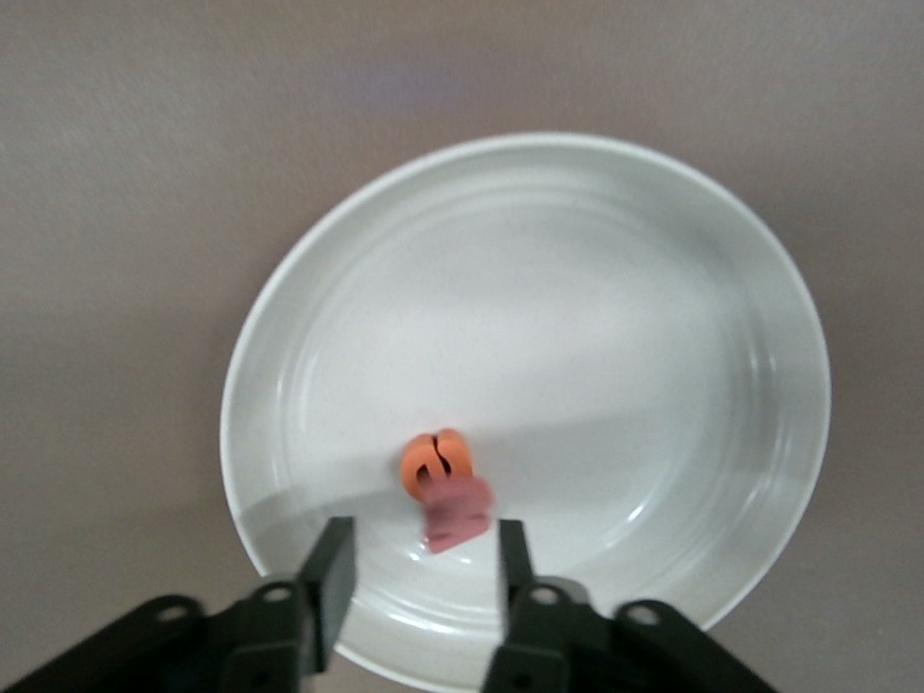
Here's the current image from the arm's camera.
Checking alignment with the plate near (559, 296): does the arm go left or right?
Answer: right
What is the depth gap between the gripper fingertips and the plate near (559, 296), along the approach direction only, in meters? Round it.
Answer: 0.03 m
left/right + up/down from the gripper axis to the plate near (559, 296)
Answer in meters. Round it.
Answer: right: 0.04 m, up: 0.07 m
